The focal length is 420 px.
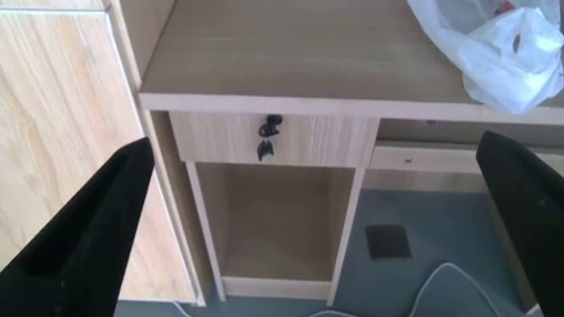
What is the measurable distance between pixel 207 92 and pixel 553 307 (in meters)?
0.432

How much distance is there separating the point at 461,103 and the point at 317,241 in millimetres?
509

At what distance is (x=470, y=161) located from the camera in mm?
572

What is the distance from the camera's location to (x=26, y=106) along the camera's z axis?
497 millimetres

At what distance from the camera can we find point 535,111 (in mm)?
490

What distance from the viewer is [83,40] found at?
1.429 feet

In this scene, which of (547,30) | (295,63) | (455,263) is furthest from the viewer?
(455,263)

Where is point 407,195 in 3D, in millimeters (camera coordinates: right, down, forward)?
(325, 97, 1124)

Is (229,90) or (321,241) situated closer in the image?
(229,90)

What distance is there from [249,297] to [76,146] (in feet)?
1.787

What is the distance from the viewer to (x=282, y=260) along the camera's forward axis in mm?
890

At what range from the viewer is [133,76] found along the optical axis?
0.482 m

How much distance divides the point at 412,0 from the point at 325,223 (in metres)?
0.529

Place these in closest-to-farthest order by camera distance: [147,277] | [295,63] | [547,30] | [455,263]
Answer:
[547,30] → [295,63] → [147,277] → [455,263]

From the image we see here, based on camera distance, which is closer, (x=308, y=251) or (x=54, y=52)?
(x=54, y=52)

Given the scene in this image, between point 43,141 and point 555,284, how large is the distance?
1.893ft

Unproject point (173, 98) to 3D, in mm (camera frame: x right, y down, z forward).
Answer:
(-125, -68, 486)

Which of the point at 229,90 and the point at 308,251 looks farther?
the point at 308,251

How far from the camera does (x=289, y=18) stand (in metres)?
0.592

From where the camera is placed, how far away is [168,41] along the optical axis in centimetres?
54.7

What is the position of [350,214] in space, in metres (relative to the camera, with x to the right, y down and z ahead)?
(0.108, 0.091, 0.685)

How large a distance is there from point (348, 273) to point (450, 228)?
29.0cm

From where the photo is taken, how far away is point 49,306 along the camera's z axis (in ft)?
0.244
